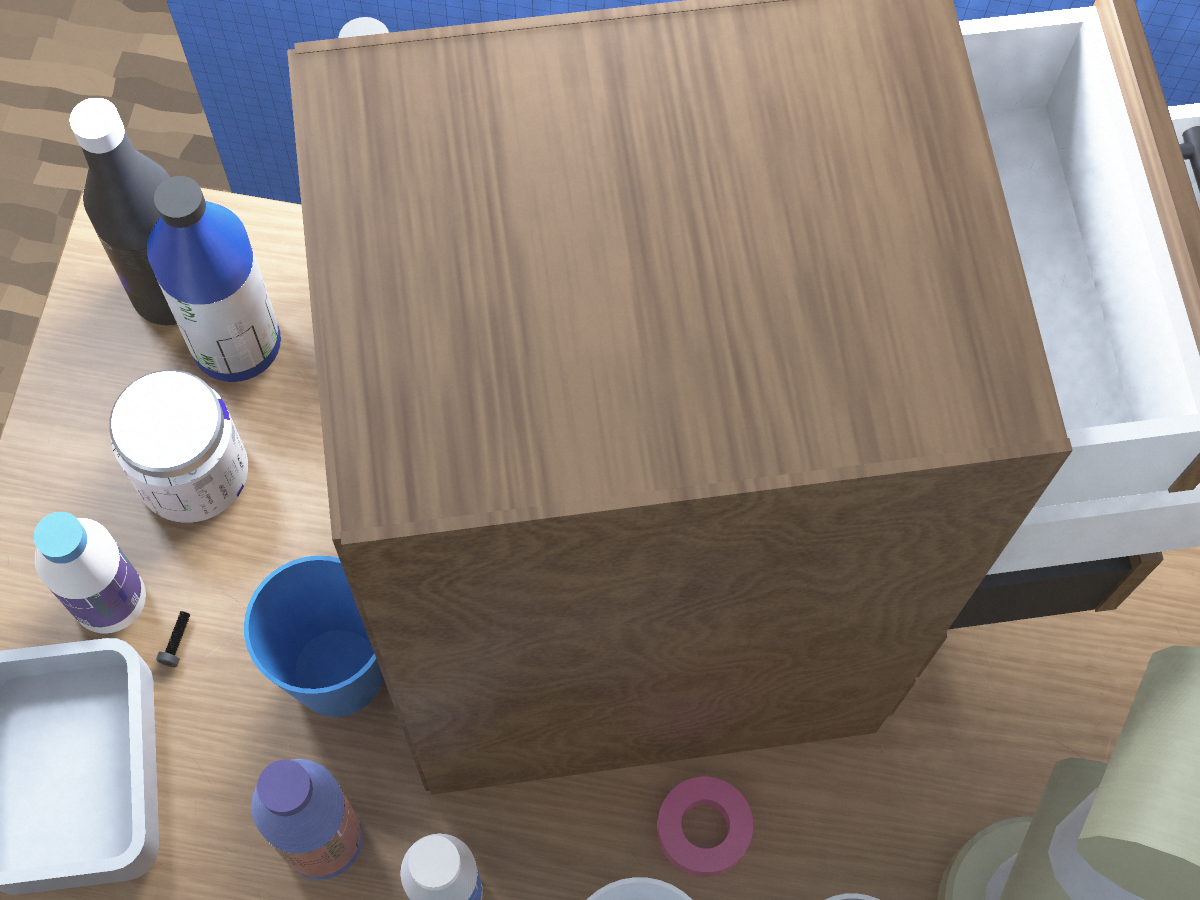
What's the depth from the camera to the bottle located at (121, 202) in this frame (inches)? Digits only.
45.9
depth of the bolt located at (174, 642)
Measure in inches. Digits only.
47.7
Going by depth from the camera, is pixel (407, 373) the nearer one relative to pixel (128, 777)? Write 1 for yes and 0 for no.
1
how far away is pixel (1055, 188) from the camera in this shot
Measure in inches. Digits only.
35.3
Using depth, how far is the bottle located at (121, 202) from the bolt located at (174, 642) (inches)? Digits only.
11.7
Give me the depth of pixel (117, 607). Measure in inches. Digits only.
46.8
